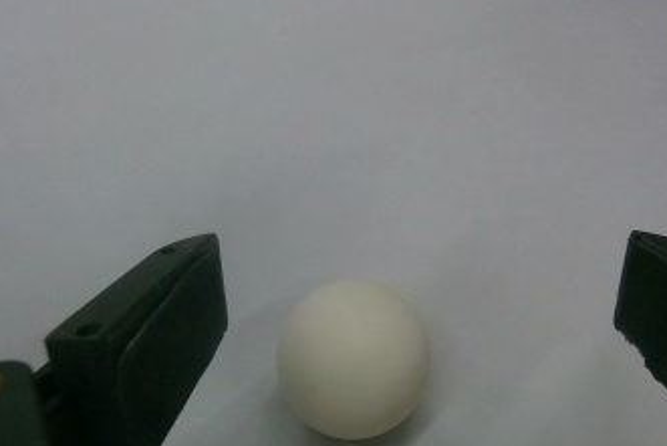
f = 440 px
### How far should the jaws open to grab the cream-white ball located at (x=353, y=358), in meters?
0.038 m wide.

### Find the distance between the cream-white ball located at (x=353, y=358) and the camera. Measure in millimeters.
About 101 mm.

